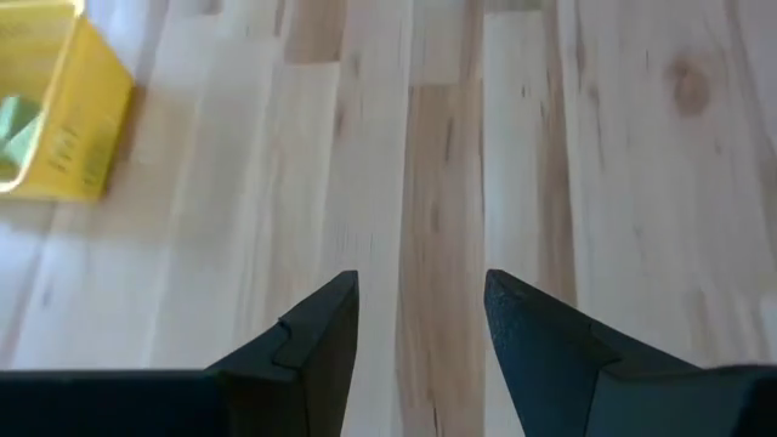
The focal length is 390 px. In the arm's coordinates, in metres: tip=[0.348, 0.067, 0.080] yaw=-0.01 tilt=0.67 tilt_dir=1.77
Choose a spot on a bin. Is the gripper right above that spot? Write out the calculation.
Bin: pixel (63, 71)
Spot straight below the gripper: (442, 316)
Error right in the picture ≈ -0.193 m
Error up in the picture ≈ 0.126 m
Picture right, in the arm's axes = (cos(yaw), sin(yaw)) = (cos(-0.01), sin(-0.01)) = (1.000, -0.010)
Picture up, in the arm's axes = (-sin(yaw), cos(yaw)) = (0.010, 1.000)
Move = error right * picture right + error up * picture up = -0.193 * (1.000, -0.010) + 0.126 * (0.010, 1.000) = (-0.192, 0.128) m
New position = tip + move = (0.348, 0.067) + (-0.192, 0.128) = (0.156, 0.195) m
Length of the move = sqrt((-0.192)^2 + 0.128^2) = 0.231 m
Lined up (within 0.02 m)? 0.231 >= 0.02, so no
